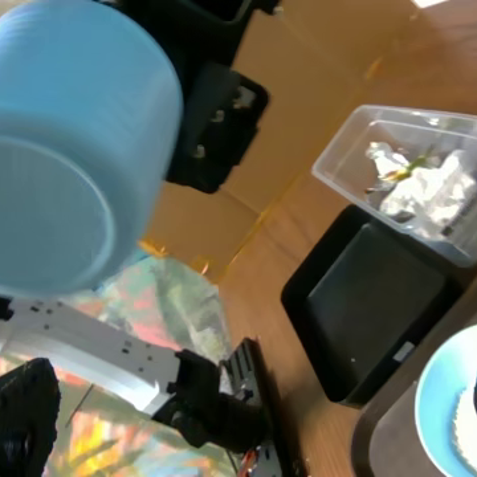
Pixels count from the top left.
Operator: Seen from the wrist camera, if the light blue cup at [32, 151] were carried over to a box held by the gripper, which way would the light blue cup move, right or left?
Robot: Right
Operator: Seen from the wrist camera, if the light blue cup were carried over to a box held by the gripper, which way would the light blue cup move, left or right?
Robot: Right
